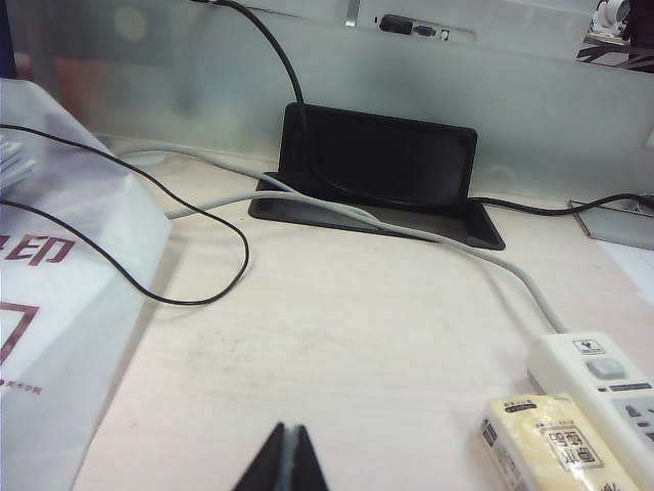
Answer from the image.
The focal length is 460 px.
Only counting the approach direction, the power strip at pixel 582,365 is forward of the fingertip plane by 6 inches.
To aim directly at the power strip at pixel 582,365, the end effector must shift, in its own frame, down.
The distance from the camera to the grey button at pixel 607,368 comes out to 11 inches.
